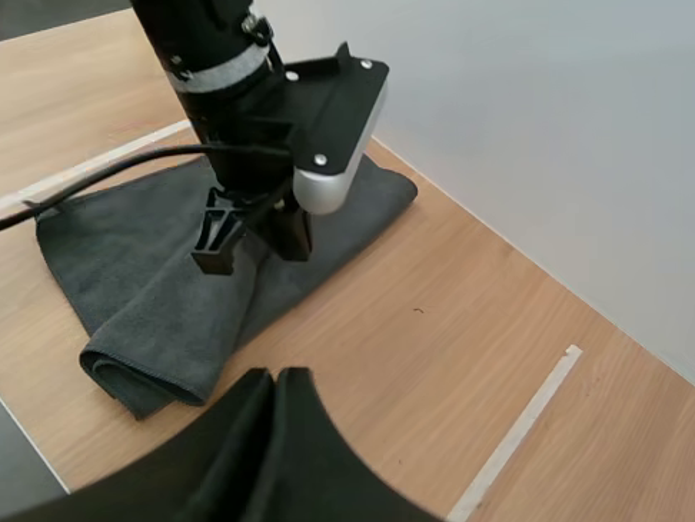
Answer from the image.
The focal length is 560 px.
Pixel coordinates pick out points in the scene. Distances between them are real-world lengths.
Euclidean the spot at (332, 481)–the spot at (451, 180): 55.5 cm
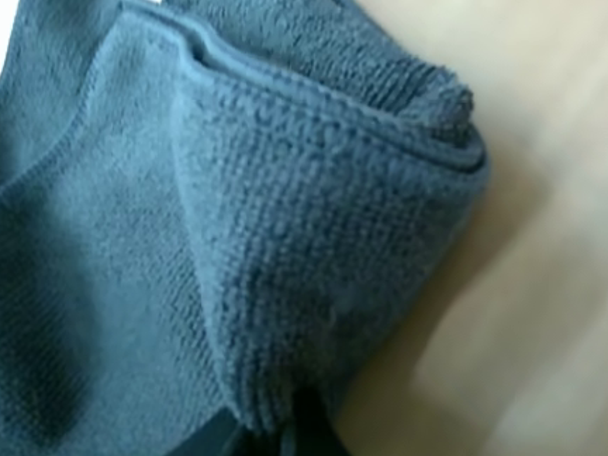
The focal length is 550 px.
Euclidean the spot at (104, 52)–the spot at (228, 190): 11.1 cm
